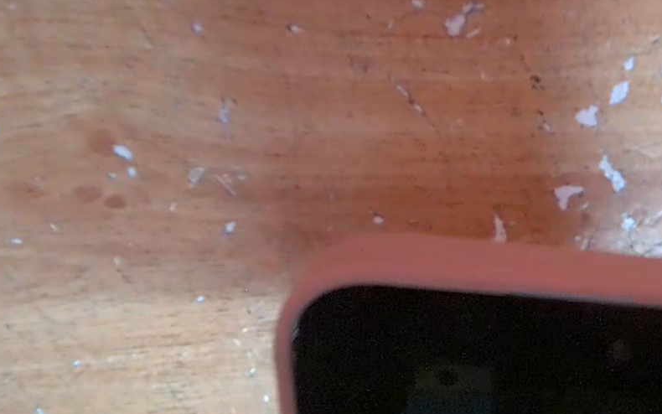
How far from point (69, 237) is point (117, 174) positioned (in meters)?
0.017

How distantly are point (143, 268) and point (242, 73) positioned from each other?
0.046 m

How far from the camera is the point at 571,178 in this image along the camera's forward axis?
0.382 feet

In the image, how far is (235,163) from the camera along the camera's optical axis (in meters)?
0.131

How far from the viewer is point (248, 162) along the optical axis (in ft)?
0.428

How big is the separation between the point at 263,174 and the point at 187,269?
0.027 meters

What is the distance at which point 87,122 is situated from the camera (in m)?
0.135

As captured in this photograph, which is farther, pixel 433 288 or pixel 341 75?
pixel 341 75

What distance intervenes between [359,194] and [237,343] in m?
0.044

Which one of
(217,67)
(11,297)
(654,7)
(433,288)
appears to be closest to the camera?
(433,288)

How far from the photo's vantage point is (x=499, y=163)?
119 millimetres

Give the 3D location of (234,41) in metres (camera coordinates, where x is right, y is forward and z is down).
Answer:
(-0.017, 0.124, -0.030)

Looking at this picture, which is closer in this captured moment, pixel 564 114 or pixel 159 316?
pixel 564 114

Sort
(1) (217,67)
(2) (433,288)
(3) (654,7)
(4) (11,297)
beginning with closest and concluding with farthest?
(2) (433,288), (3) (654,7), (1) (217,67), (4) (11,297)

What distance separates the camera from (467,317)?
67 millimetres

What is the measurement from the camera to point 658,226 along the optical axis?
0.378ft

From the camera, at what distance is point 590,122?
0.368 feet

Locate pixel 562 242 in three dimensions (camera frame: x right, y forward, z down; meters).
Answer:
(0.052, 0.121, 0.008)

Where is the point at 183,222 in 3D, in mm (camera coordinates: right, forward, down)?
(-28, 137, 3)

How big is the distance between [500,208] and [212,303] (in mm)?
67

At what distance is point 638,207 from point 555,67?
36 mm

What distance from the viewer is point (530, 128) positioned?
0.115 metres
